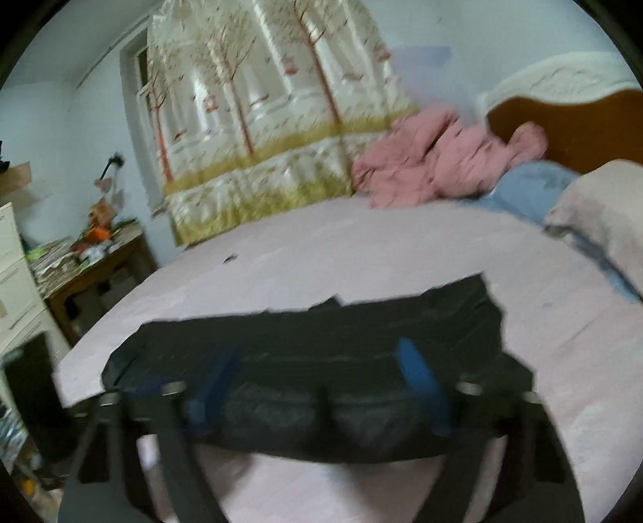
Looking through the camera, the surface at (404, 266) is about 49.1 centimetres away.
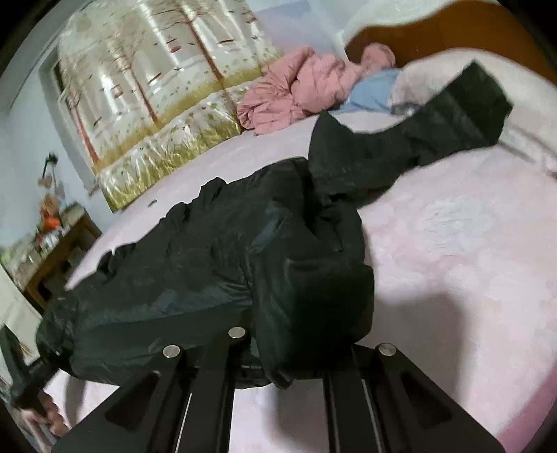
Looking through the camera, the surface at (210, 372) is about 6.1 centimetres away.
